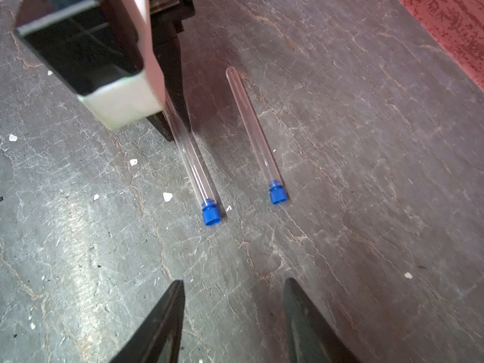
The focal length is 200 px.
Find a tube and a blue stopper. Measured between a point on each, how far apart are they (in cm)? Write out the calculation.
Tube: at (278, 193), depth ≈ 19.4 cm
Blue stopper: at (211, 213), depth ≈ 18.1 cm
Gap across the image ≈ 6.4 cm
Depth gap = 19.4 - 18.1 = 1.3 cm
Distance = √(gap across the image² + depth gap²) = √(6.4² + 1.3²) = 6.5 cm
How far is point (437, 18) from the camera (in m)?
0.345
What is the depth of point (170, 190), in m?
0.197
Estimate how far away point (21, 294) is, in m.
0.156
